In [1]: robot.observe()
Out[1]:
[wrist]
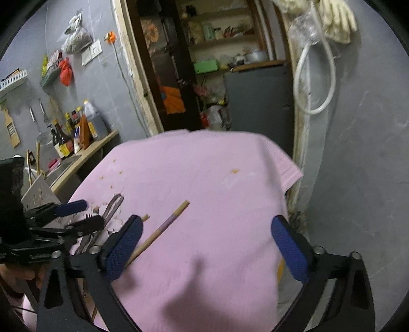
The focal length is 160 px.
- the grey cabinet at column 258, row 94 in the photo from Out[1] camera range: 85 cm
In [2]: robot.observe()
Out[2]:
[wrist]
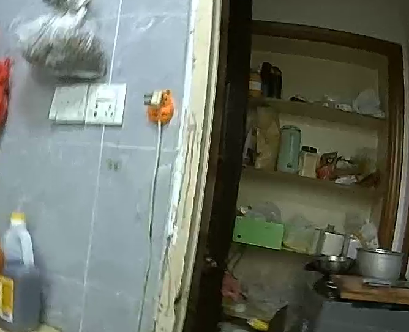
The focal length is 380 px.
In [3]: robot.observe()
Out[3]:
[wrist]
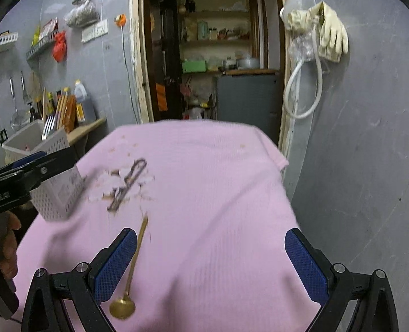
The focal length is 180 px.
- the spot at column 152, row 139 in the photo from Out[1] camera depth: 43 cm
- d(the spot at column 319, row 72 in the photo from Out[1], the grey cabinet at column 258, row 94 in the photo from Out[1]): 48 cm
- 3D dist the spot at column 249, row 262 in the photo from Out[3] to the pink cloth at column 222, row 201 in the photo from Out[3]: 10 cm
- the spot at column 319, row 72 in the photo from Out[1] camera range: 39 cm
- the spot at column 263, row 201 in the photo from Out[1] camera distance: 21 cm
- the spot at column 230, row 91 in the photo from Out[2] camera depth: 160 cm
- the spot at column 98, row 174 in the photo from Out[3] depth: 34 cm
